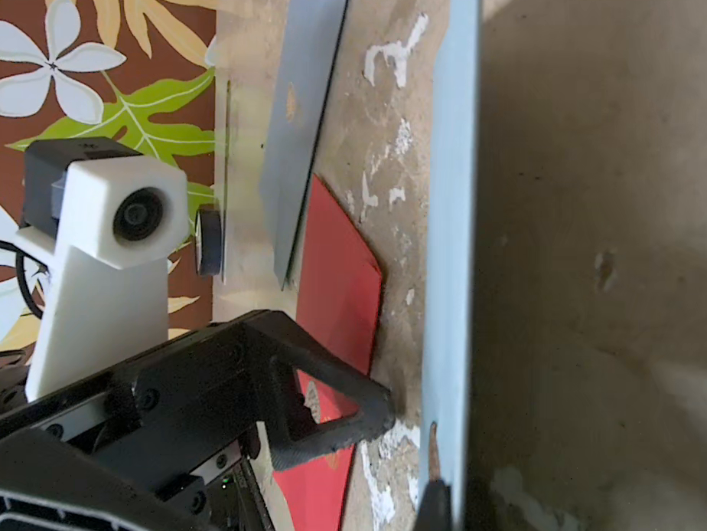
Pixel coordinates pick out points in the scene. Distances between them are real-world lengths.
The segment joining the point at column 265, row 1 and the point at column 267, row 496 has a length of 14.9 in.
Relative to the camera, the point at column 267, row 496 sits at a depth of 18.2 in.
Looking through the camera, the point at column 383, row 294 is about 8.9 in away.
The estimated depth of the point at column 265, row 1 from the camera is 16.8 in.
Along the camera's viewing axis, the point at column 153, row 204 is 8.0 in out.
